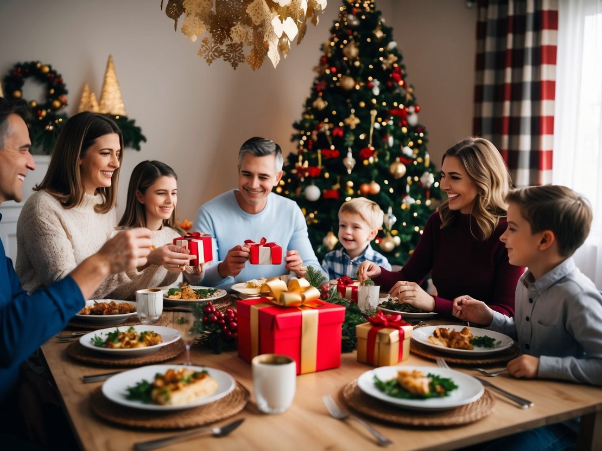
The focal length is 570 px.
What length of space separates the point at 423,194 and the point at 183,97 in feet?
7.71

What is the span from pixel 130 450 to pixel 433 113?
500 centimetres

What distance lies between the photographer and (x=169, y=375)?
1310mm

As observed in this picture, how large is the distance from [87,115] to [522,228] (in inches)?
72.1

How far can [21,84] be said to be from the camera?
14.5 feet

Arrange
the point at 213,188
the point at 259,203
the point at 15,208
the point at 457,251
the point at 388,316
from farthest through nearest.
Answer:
the point at 213,188 > the point at 15,208 > the point at 259,203 > the point at 457,251 > the point at 388,316

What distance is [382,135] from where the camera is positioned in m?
4.64

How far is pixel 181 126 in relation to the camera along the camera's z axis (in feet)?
17.2

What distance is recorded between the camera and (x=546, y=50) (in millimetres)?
4267

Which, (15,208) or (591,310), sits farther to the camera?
(15,208)

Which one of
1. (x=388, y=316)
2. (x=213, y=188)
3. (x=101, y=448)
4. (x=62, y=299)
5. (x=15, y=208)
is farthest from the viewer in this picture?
(x=213, y=188)

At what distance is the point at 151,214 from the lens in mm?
2935

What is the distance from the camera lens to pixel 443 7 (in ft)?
17.7

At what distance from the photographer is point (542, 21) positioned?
424 centimetres

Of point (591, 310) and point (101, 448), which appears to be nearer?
point (101, 448)

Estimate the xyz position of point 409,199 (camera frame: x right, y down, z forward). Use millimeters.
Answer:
(866, -211, 4578)

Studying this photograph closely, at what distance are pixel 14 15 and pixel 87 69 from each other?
25.5 inches

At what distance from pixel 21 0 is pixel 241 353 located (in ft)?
13.5

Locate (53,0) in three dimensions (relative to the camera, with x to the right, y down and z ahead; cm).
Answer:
(-202, -184, 461)

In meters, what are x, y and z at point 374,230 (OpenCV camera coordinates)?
(0.42, 0.03, 3.27)

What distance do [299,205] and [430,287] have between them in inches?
56.1

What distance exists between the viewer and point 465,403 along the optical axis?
4.12ft

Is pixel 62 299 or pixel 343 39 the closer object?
pixel 62 299
